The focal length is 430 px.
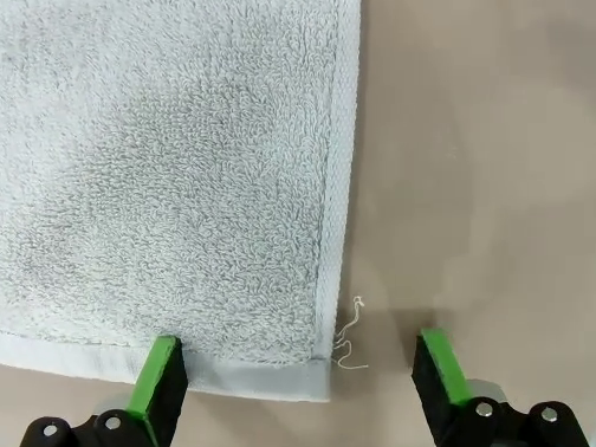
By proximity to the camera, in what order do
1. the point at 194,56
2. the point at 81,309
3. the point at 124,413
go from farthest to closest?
the point at 81,309 → the point at 194,56 → the point at 124,413

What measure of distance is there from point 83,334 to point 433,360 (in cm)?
12.3

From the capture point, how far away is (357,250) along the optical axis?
134 millimetres

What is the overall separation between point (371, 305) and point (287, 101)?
71mm

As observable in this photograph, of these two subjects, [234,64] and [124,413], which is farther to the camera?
[234,64]

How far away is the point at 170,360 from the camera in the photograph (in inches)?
4.99

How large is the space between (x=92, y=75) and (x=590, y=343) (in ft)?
0.70

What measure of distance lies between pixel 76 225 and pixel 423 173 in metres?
0.11

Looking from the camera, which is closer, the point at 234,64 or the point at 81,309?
the point at 234,64

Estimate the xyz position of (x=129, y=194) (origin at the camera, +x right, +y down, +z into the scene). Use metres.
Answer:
(-0.053, -0.009, 0.128)

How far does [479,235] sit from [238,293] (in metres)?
0.08

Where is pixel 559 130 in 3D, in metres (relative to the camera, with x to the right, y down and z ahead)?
(0.087, -0.031, 0.122)

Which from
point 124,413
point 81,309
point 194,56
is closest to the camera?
point 124,413

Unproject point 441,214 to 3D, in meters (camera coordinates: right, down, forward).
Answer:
(0.046, -0.003, 0.131)

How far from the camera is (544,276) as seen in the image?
138mm

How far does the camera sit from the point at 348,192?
0.422 feet

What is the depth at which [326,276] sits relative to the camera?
137mm

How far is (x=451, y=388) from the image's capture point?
105 millimetres

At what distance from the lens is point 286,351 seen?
146 mm

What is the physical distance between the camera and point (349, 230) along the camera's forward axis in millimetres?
132

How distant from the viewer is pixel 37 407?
0.16 metres

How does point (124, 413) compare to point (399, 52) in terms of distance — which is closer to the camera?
point (124, 413)
